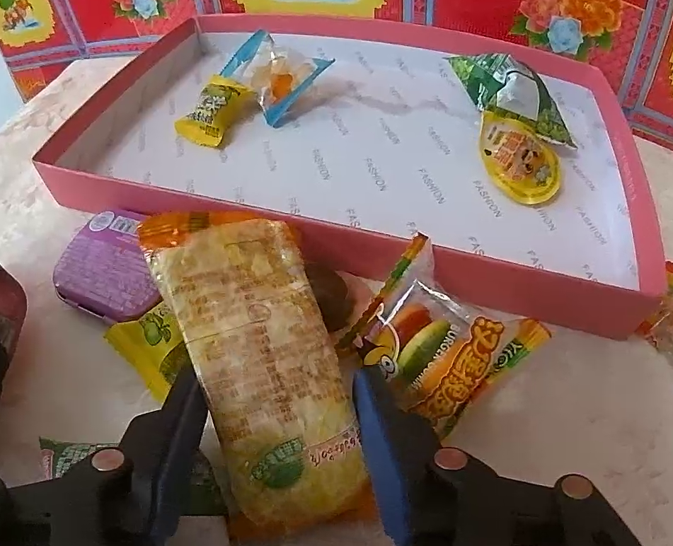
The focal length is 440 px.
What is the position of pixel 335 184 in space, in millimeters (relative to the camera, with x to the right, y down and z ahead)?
(0, -40, 195)

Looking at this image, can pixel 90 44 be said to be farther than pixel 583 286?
Yes

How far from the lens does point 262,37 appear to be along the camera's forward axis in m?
0.238

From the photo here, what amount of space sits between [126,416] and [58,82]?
1.000 ft

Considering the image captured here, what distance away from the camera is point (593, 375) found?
0.457 feet

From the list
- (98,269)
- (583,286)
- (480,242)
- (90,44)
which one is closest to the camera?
(583,286)

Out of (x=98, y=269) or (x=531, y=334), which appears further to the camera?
(x=98, y=269)

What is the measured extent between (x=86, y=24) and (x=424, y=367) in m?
0.375

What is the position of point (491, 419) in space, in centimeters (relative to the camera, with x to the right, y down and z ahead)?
(5.2, 4.8, 13.3)

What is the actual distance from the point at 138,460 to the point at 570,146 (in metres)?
0.223

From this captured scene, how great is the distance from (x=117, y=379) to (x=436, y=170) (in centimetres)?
16.5

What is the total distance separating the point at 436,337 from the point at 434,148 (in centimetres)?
12.0

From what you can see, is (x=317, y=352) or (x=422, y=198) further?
(x=422, y=198)

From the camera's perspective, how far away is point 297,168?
20.2 cm

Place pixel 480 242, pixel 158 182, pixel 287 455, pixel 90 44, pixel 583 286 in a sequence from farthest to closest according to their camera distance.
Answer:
pixel 90 44 > pixel 158 182 > pixel 480 242 > pixel 583 286 > pixel 287 455

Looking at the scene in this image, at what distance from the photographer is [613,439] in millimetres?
124

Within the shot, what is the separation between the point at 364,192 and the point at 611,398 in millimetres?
135

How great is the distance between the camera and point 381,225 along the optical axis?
18.1 cm

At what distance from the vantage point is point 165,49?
0.246 m

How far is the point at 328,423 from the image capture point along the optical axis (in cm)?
11.1

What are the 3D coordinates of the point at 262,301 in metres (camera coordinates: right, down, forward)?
(-0.020, 0.008, 0.120)

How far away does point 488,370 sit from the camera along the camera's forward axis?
114mm

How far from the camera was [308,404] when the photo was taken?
11.2 centimetres
